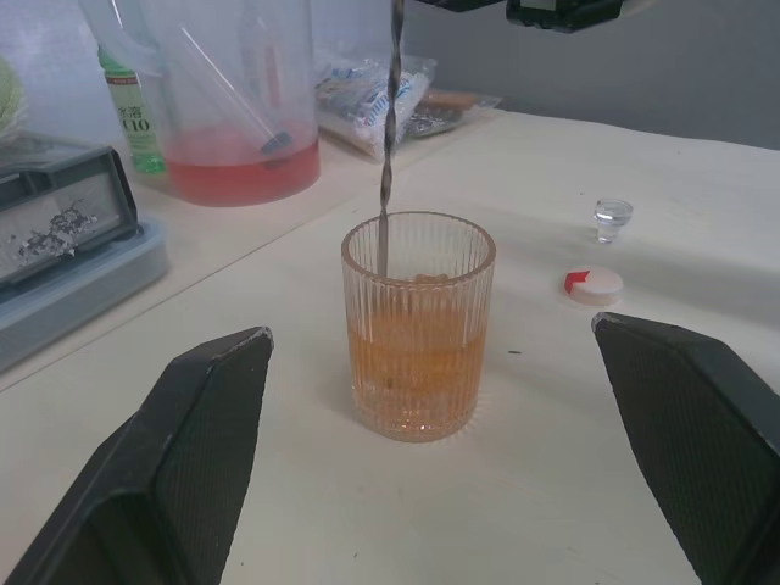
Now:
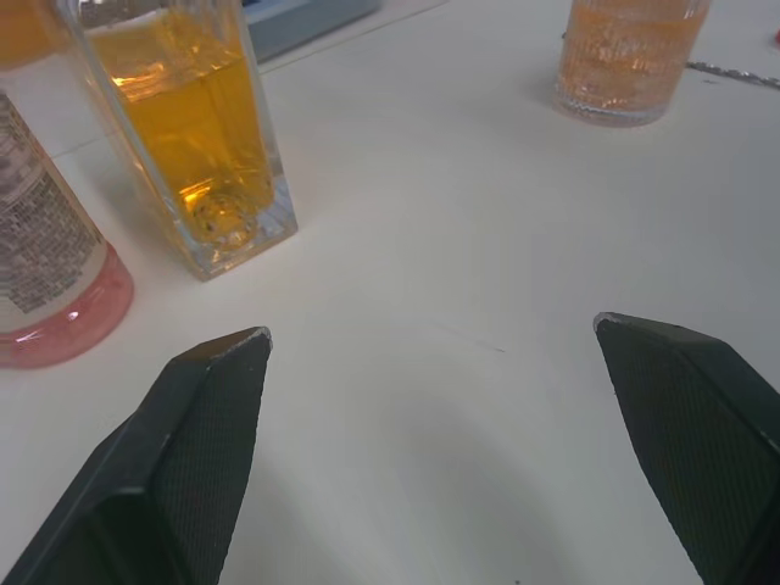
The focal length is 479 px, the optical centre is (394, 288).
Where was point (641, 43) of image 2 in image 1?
[424, 371]
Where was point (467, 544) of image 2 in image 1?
out of view
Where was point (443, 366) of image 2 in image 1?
out of view
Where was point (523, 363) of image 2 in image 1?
out of view
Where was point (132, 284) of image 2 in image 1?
out of view
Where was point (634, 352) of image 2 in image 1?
on the gripper
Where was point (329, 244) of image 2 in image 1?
out of view
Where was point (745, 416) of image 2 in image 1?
on the gripper
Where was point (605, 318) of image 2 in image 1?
on the gripper
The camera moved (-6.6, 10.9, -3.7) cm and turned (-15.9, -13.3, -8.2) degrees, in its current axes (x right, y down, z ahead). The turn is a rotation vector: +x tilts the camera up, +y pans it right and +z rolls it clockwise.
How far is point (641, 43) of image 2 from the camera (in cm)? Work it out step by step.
Same point in image 1: (424, 371)
Lens distortion: small
With the camera's turn undone = (424, 371) rotated by (15.9, 13.3, 8.2) degrees = (536, 249)
Parallax in y = 249 - 43 = 206 px
Pixels from centre = 249 - 288 = -39 px
Depth = (focal length * move down - pixels from centre * move ahead) / parallax = (479 * 10.9 - (-39) * (-3.7)) / 206 = (5221.1 - 144.3) / 206 = 5076.8 / 206 = 24.6 cm
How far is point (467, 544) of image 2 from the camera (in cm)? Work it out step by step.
Same point in image 1: out of view, so can't triangulate
Estimated depth ~ 12.9 cm
